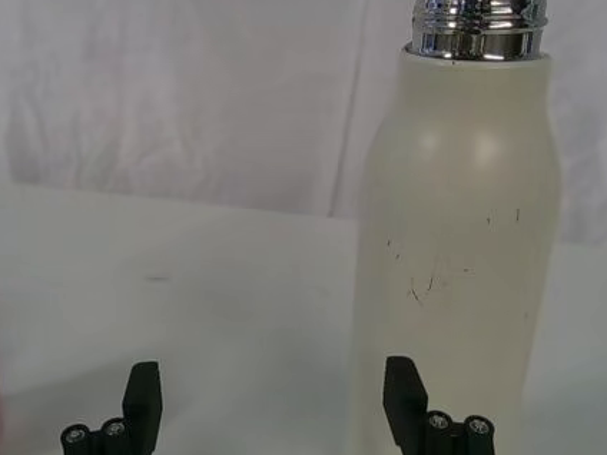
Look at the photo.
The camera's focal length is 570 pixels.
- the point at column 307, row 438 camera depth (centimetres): 30
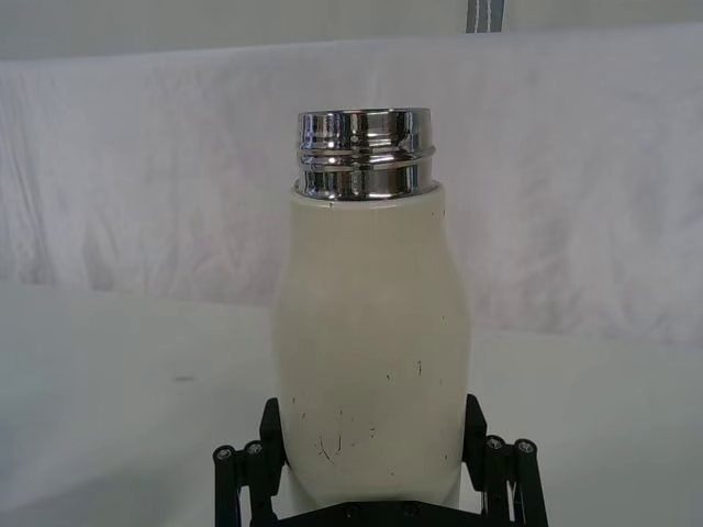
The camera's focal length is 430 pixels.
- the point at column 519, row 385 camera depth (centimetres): 37
